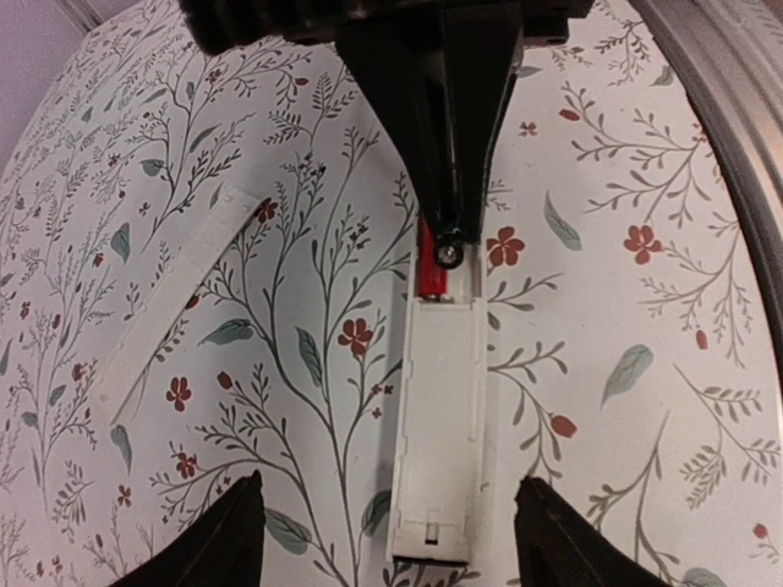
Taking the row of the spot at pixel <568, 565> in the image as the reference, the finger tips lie above it.
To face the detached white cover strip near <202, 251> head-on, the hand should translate 10.2 cm to the left and 1.5 cm up.
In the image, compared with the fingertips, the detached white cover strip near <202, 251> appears higher.
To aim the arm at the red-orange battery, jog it 1.5 cm to the right and 2.6 cm up.
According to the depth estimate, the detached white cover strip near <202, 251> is 21.0 cm from the camera.
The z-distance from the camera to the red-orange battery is 15.4 cm.
